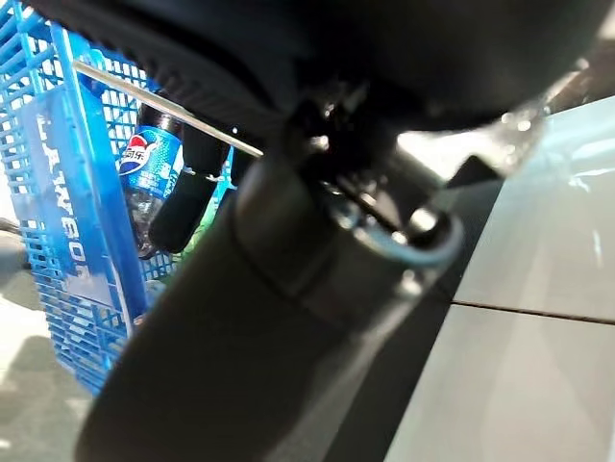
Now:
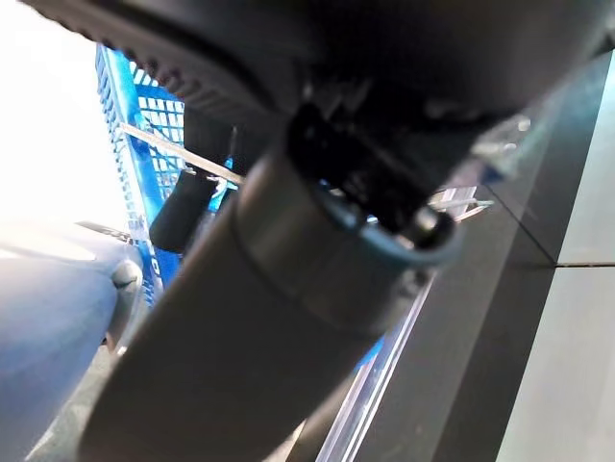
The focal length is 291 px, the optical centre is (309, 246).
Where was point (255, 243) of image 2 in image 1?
moved
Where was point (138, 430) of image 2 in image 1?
on the gripper
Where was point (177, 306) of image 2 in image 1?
on the gripper
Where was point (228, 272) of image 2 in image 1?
on the gripper
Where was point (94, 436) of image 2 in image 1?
on the gripper
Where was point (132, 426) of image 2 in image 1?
on the gripper
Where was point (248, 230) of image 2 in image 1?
on the gripper
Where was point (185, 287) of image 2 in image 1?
on the gripper
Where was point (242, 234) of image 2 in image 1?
on the gripper
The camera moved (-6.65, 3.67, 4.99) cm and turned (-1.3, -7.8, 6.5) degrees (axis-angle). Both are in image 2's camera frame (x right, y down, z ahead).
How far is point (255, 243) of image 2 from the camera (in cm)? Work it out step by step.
Same point in image 1: it moved, so can't triangulate
Depth by eye ~ 4.8 cm
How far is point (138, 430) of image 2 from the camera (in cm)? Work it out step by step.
Same point in image 1: it moves with the camera, so can't triangulate
Depth by eye ~ 5.7 cm
